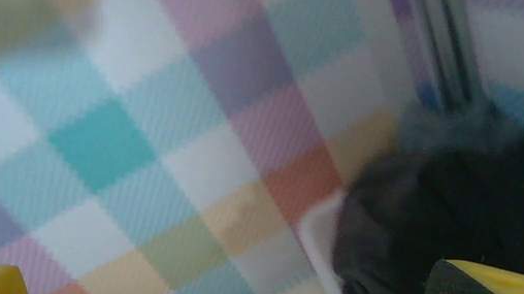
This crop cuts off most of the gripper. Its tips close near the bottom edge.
the dark t-shirts seen at [441, 202] lateral side relative to the gripper: Right
tool tip to the dark t-shirts seen at [441, 202] along axis: 225 mm
